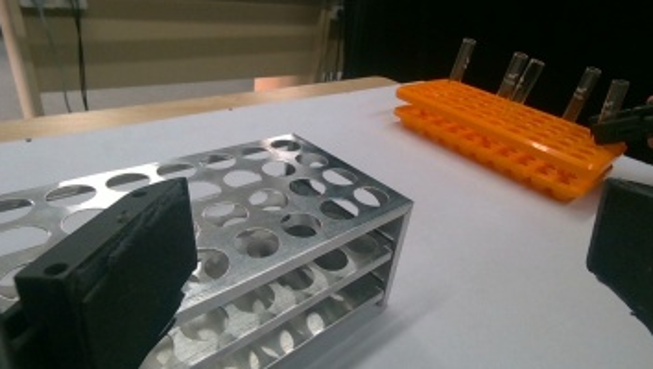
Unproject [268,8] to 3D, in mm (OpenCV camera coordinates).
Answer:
(-241, -738, 1689)

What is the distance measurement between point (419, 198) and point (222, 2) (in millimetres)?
1487

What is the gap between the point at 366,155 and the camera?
16.76 inches

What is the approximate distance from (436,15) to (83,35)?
1179 mm

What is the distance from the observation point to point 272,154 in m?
0.236

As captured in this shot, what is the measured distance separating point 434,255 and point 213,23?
5.127 ft

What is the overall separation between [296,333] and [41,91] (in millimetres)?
1550

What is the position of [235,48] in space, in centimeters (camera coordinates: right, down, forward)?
(-38.1, -56.9, 170.2)

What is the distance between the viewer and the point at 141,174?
19.8 cm

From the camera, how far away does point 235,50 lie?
170.8cm

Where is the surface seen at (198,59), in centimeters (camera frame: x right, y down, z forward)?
(-51.2, -50.0, 163.4)

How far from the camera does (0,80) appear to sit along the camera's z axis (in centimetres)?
233.9

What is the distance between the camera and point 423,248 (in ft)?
0.973

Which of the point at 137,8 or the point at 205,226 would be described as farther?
the point at 137,8

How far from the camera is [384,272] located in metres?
0.228

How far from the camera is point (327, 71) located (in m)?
1.955

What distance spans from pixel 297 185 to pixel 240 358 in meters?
0.085

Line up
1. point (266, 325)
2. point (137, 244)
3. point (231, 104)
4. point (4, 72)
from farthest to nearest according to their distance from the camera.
point (4, 72) → point (231, 104) → point (266, 325) → point (137, 244)

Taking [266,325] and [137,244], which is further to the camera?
[266,325]

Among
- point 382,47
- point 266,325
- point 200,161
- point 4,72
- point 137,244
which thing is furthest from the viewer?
point 4,72

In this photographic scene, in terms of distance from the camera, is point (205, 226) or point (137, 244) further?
point (205, 226)

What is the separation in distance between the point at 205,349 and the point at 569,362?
0.654 ft

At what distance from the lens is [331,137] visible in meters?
0.456
